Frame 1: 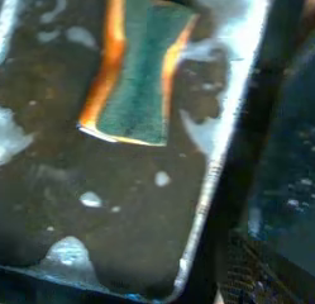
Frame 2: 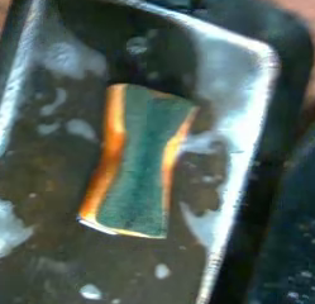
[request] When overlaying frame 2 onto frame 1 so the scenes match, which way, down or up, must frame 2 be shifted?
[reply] up
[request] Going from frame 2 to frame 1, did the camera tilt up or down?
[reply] down
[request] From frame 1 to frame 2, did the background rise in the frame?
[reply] no
